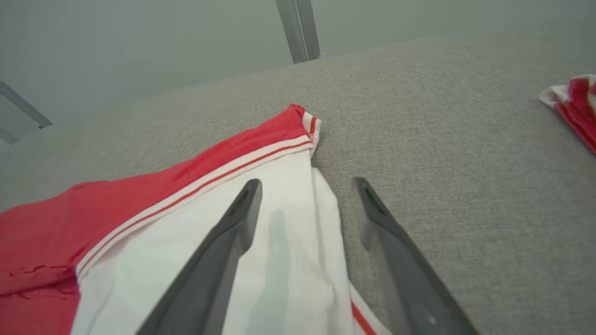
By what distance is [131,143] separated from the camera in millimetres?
262

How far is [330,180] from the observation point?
15.7 centimetres

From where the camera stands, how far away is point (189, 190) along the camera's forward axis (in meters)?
0.166

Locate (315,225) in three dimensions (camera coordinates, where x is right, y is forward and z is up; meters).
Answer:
(0.011, 0.127, -0.033)

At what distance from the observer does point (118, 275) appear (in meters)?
0.136

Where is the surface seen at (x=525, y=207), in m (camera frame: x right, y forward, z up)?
(0.122, 0.118, -0.022)

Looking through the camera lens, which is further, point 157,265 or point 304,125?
point 304,125

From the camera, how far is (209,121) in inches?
9.79

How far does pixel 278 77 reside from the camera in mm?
288

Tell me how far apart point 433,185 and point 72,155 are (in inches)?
15.99

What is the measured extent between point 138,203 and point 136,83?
27.14 inches

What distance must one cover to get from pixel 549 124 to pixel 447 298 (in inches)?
6.65

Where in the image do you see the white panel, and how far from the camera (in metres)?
(298,241), 0.124 metres

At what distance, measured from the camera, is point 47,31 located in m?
0.578

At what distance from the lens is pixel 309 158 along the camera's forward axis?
157 millimetres

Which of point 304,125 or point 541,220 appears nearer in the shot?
point 541,220

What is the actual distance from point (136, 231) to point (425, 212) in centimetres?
18.5

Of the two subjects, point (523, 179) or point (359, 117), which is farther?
point (359, 117)
